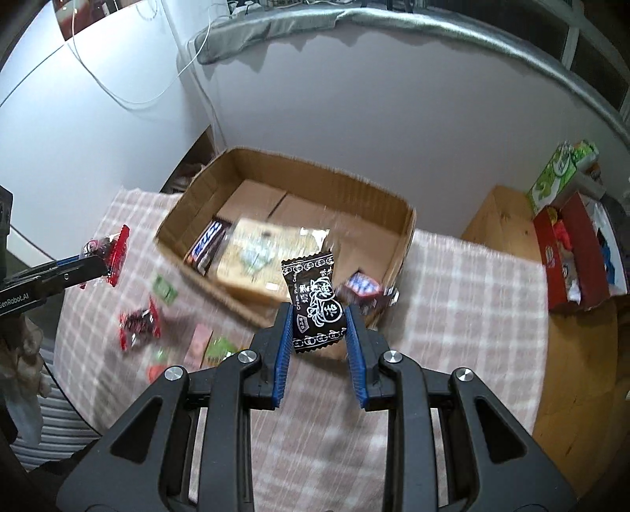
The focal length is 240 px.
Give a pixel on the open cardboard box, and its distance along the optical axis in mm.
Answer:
(315, 173), 273 mm

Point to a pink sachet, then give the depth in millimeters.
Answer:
[199, 343], 241 millimeters

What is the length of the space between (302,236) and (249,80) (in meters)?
0.567

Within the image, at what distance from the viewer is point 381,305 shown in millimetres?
179

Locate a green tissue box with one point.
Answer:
[559, 173]

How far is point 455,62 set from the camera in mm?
352

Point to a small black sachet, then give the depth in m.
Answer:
[315,305], 0.114 m

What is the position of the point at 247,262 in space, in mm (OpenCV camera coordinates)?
(-71, 14, 244)

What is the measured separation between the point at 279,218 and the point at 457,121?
21.24 inches

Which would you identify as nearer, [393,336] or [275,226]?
[393,336]

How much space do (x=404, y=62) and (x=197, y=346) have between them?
2.145 feet

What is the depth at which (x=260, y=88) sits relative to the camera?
557 mm

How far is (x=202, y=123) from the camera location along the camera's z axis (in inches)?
26.07

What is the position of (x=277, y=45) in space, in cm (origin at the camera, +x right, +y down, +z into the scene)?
(-9.3, -49.7, 43.3)

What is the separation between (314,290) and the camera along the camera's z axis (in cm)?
11.9

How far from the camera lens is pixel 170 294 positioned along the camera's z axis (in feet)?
0.898

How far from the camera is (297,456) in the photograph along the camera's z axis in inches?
6.92

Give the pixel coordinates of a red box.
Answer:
(579, 252)

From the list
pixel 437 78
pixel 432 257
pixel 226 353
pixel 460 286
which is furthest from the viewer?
pixel 437 78

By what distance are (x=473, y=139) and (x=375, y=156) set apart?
0.304 m

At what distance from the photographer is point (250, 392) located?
6.4cm

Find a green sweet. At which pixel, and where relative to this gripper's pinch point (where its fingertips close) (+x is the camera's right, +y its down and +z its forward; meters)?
[163, 290], offset (-0.205, 0.019, 0.148)

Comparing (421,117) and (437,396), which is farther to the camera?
(421,117)
